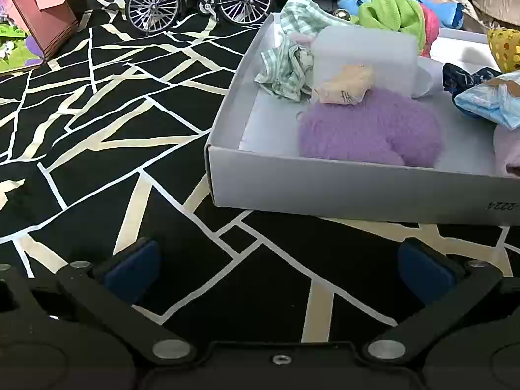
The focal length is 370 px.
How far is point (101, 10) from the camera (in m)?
0.415
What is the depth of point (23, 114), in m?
0.248
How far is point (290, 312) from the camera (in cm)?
13.4
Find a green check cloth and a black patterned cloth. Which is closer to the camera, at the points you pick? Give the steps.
Green check cloth: at (284, 76), depth ~ 24.7 cm
Black patterned cloth: at (42, 169), depth ~ 19.5 cm
Comparison: 19.5 < 24.7
Answer: black patterned cloth
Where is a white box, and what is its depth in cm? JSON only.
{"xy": [257, 169], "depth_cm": 15.9}
